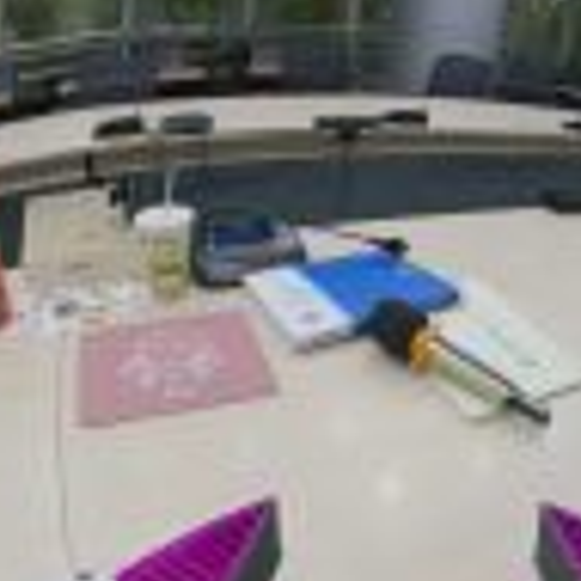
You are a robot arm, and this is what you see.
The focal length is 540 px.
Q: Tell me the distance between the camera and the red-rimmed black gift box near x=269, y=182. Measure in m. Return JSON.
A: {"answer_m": null}
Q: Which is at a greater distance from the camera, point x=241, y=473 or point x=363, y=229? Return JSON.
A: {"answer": "point x=363, y=229"}
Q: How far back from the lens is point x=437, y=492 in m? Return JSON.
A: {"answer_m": 0.508}
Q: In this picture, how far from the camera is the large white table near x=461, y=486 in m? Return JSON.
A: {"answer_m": 0.513}
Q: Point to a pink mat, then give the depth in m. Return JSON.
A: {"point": [174, 370], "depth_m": 0.692}
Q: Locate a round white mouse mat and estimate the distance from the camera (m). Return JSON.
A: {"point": null, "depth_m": null}
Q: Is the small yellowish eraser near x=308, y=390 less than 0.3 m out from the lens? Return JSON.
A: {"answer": null}
